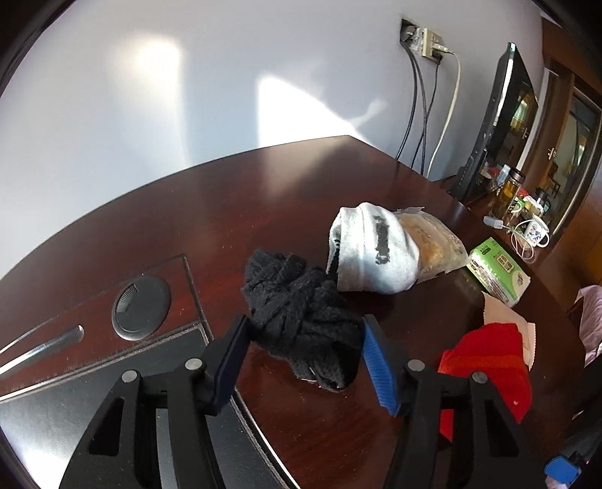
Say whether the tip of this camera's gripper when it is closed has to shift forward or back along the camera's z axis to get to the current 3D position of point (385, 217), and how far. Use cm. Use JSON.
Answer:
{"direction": "forward", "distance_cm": 3.5}

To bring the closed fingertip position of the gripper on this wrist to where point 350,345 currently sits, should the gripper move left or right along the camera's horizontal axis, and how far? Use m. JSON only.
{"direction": "right", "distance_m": 0.023}

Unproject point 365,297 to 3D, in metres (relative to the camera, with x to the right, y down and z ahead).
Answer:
(0.048, 0.029, 0.170)

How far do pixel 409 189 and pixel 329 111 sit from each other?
0.217 metres

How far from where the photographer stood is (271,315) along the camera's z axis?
0.366ft

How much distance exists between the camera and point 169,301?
0.158 m

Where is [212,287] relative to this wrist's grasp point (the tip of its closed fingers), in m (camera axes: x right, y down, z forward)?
(-0.070, -0.012, 0.040)

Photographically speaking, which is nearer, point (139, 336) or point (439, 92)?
point (139, 336)

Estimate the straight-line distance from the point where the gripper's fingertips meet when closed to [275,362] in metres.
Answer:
0.035

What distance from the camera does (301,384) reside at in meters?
0.126

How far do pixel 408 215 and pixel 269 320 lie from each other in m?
0.162

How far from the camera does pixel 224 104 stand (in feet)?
0.884

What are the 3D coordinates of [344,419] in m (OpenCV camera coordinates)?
(0.025, 0.095, 0.111)

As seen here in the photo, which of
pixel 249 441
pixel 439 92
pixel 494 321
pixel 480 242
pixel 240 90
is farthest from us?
pixel 439 92

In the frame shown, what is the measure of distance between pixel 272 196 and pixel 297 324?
0.184m

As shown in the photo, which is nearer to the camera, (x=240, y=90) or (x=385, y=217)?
(x=385, y=217)

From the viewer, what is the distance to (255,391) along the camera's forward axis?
12.1 cm

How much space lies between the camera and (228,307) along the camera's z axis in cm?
16.0

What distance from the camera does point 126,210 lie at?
24.0 cm

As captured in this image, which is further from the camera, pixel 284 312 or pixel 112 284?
pixel 112 284

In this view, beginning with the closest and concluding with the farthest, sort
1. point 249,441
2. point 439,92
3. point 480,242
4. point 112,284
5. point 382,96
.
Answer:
point 249,441
point 112,284
point 480,242
point 382,96
point 439,92

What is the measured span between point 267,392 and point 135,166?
0.339 m

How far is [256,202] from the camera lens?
0.248 meters

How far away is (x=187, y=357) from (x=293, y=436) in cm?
8.5

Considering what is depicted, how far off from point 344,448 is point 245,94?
1.350 ft

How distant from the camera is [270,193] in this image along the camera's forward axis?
0.260 metres

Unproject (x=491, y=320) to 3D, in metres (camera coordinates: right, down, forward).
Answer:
(0.152, 0.050, 0.135)
